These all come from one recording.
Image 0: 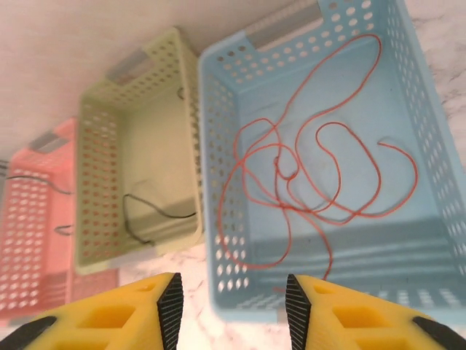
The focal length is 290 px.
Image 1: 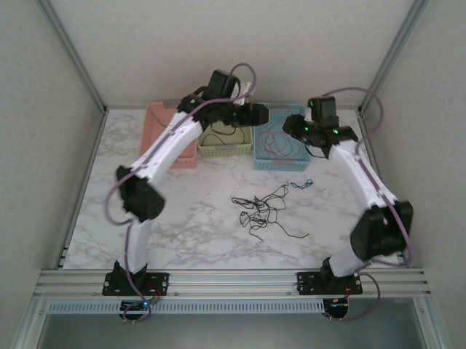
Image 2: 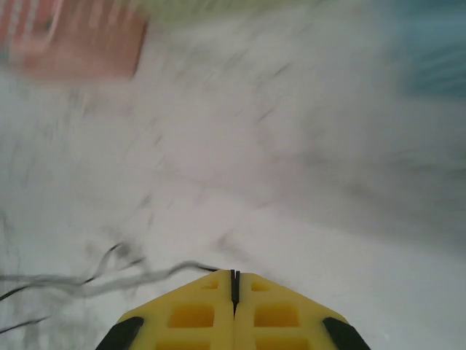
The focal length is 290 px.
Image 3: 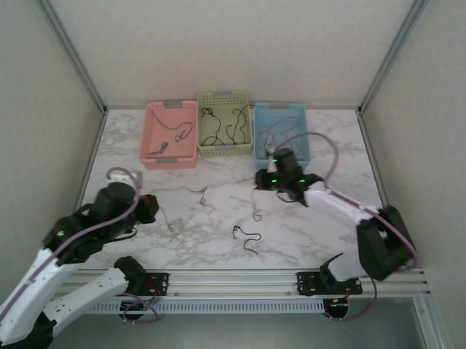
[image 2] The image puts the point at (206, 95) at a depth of 23.8 cm.
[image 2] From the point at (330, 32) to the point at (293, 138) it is 7.7 cm.
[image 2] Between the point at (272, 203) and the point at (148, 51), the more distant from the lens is the point at (148, 51).
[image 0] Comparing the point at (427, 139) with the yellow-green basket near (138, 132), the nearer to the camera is the point at (427, 139).
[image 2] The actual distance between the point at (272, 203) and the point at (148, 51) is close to 19.8 cm.
